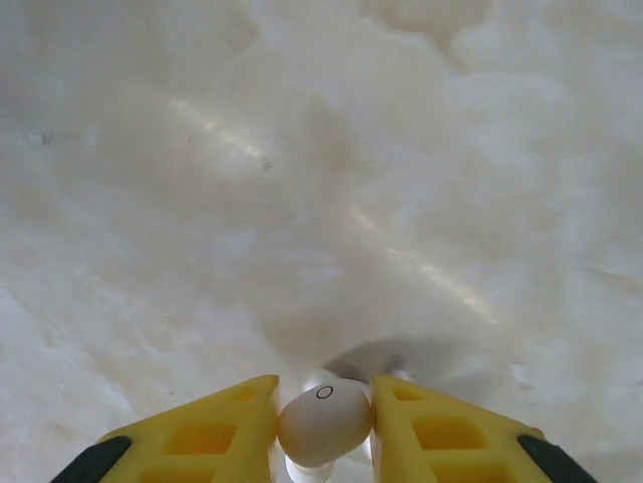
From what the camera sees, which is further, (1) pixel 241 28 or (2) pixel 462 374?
(2) pixel 462 374

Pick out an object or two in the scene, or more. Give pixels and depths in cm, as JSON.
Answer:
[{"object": "little white earbud", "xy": [324, 421], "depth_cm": 8.8}, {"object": "pale worktop", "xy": [301, 151], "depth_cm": 12.6}]

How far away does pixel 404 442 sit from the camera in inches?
2.44

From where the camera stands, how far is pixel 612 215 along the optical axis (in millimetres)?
133

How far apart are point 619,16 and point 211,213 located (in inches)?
5.61

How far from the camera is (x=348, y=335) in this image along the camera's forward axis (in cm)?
13.7

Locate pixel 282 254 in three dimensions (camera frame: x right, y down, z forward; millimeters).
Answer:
(-13, 3, 131)

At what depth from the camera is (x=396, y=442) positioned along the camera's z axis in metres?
0.062

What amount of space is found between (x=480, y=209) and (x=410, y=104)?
42 millimetres

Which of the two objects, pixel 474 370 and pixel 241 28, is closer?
pixel 241 28

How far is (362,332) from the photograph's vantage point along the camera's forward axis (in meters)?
0.137

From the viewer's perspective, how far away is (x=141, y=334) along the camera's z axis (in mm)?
134

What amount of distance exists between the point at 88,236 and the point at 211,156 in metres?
0.048

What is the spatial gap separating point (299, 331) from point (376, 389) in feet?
0.187

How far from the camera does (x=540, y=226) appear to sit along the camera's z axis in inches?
5.23

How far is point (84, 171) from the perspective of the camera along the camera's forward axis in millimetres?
124

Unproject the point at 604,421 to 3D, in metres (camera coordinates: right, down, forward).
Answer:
(0.106, 0.065, 0.146)
